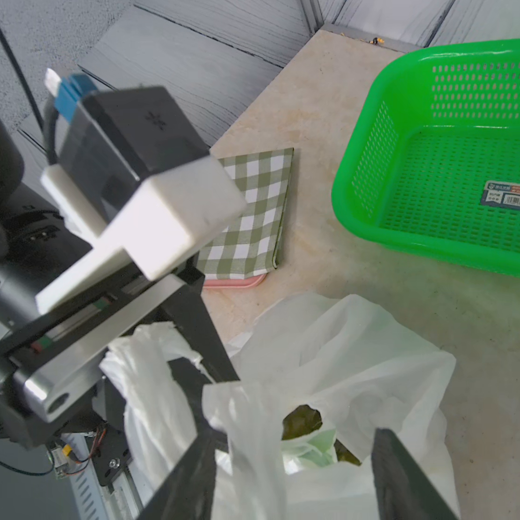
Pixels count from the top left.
<question>Tell me whether the label seen at (503,195) sits left of the fingers.
A: Yes B: No</question>
<answer>B</answer>
<question>What is the remaining forward travel for the fingers to reach the label seen at (503,195)?
A: 16.2 centimeters B: 31.5 centimeters</question>
<answer>B</answer>
